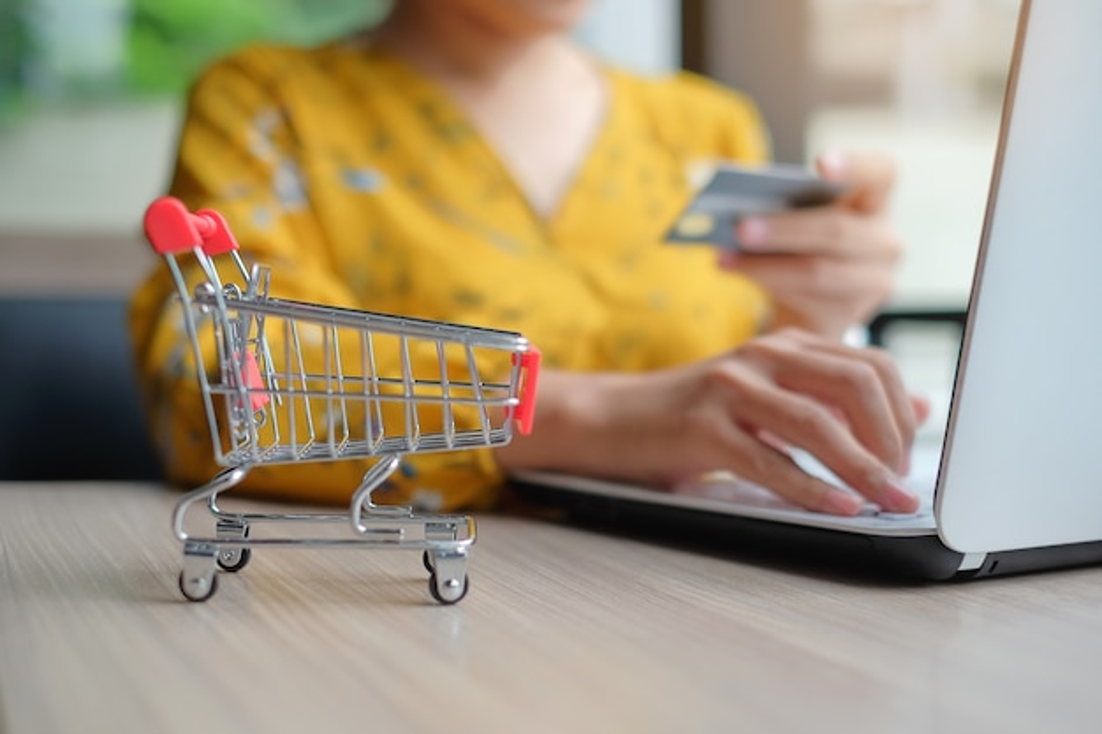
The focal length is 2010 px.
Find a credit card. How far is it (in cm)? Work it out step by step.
Pixel: (747, 201)
Endpoints: (666, 233), (842, 185)
Span in the image = sqrt((842 - 666)^2 + (233 - 185)^2) = 182 px
True span ≈ 7.7 cm
Depth = focal length * true span / span in the image = 2010 * 7.7 / 182 = 85.0 cm
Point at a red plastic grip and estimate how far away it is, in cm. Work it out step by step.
Pixel: (185, 229)
Endpoints: (145, 219), (236, 243)
Span in the image = sqrt((236 - 145)^2 + (243 - 219)^2) = 94 px
True span ≈ 2.7 cm
Depth = focal length * true span / span in the image = 2010 * 2.7 / 94 = 57.7 cm
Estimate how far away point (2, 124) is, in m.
1.220
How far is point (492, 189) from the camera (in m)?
0.990
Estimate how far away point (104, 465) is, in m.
1.072
